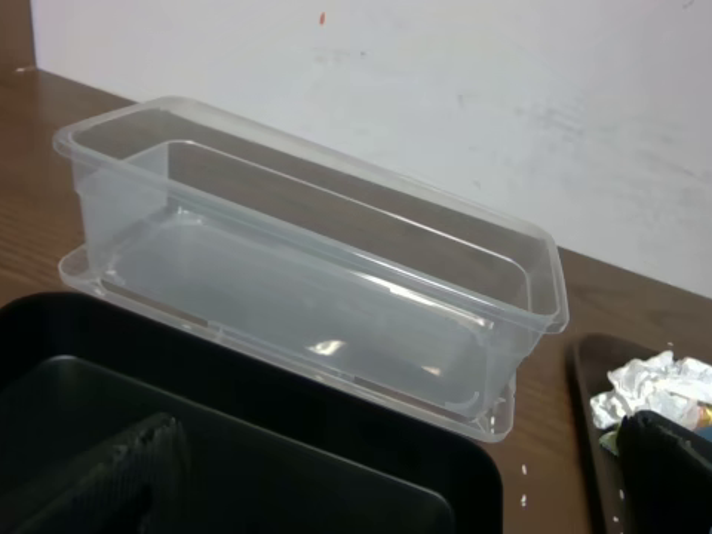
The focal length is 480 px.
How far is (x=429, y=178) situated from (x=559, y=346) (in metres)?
0.269

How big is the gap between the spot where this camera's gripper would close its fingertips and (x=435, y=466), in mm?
189

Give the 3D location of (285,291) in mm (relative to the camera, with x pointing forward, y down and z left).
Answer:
(320, 16, 45)

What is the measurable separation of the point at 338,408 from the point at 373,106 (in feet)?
1.331

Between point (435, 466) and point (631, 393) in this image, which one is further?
point (631, 393)

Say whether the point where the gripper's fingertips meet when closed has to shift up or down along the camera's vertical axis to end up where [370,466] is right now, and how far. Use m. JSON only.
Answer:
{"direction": "down", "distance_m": 0.080}

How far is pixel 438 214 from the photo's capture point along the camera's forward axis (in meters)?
0.388

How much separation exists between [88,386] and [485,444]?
241mm

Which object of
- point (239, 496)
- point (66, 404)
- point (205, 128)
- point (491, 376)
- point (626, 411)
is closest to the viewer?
point (239, 496)

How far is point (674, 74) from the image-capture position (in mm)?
480

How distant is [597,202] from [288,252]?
0.431 metres

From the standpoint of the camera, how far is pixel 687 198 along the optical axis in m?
0.535

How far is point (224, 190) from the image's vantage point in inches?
16.64

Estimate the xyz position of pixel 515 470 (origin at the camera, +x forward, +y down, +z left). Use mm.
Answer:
(297, 130, -102)

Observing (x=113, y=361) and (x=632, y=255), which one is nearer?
(x=113, y=361)

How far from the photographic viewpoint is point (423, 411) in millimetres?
317

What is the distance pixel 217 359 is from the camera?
272 millimetres

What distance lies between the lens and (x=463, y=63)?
523mm

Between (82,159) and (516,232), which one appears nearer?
(82,159)

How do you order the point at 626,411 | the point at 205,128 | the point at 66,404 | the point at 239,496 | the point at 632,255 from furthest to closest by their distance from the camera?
1. the point at 632,255
2. the point at 205,128
3. the point at 626,411
4. the point at 66,404
5. the point at 239,496

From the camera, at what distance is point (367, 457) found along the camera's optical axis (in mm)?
273

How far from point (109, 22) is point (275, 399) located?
21.47 inches

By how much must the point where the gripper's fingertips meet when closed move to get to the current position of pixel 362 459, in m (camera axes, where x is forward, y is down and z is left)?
(0.179, 0.075, 0.004)

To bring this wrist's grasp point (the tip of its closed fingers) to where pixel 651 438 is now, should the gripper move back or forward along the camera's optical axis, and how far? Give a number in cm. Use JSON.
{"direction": "back", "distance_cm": 1.7}

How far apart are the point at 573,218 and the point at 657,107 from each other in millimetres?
153

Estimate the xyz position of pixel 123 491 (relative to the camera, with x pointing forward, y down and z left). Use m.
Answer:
(0.083, 0.037, 0.038)

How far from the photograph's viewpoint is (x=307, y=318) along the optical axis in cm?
32.4
